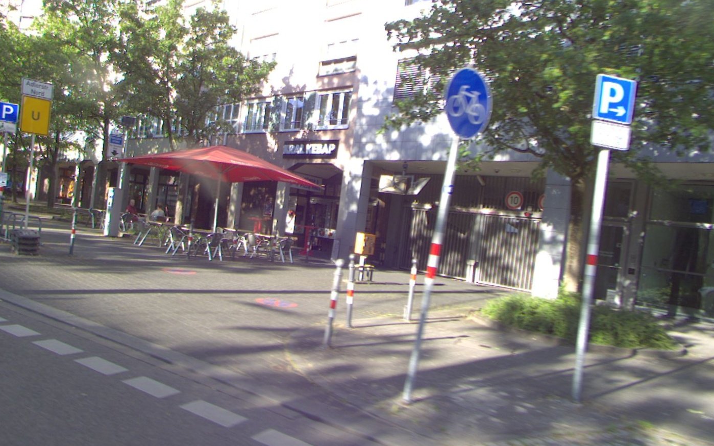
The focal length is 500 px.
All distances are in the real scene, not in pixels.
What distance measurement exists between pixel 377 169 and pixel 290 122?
479 cm

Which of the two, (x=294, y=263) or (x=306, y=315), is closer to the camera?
(x=306, y=315)

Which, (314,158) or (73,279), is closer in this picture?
(73,279)

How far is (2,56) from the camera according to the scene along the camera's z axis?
12201 millimetres

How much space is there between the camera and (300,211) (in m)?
24.2

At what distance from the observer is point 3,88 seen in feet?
41.9

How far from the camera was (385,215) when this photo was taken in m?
20.6

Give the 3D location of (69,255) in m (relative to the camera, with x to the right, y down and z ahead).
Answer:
(-6.42, 0.70, 10.73)

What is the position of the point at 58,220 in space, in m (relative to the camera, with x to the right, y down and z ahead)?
(-12.85, -0.12, 20.70)

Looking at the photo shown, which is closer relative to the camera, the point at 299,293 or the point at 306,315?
the point at 306,315

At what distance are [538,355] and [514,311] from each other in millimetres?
2075

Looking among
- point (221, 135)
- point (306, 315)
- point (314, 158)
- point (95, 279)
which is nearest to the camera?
point (306, 315)

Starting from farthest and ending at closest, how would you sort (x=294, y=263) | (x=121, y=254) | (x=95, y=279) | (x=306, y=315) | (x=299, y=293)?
1. (x=294, y=263)
2. (x=121, y=254)
3. (x=299, y=293)
4. (x=95, y=279)
5. (x=306, y=315)

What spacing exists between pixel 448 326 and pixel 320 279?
195 inches

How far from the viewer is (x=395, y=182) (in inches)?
692

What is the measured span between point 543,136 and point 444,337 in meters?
5.21

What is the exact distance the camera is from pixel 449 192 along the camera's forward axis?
23.2 meters

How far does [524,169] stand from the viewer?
15756mm

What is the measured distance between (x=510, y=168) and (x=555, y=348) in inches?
342

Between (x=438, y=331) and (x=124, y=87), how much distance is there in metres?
16.8

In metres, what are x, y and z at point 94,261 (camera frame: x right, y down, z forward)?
(-5.80, 0.81, 10.66)

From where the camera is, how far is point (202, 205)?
29.2 meters

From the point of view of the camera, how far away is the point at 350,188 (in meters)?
18.2
